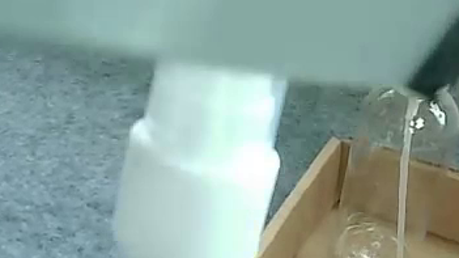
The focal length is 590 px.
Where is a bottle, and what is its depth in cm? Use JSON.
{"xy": [408, 132], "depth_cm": 23.5}
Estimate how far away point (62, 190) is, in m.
0.331
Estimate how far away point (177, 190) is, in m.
0.076
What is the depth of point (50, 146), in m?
0.361
